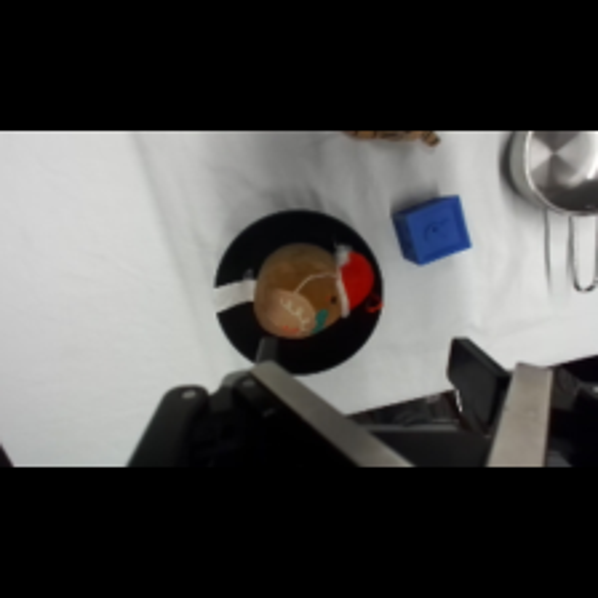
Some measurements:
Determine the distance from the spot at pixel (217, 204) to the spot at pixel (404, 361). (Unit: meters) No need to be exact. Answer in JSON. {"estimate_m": 0.30}
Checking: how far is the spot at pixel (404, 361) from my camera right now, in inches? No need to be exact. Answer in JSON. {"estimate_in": 16}
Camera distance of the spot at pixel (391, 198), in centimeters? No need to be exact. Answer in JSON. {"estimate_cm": 36}
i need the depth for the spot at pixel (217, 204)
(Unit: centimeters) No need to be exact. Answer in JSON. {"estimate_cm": 36}
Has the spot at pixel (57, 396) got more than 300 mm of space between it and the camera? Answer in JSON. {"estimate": true}
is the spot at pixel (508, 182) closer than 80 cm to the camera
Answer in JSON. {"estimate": true}
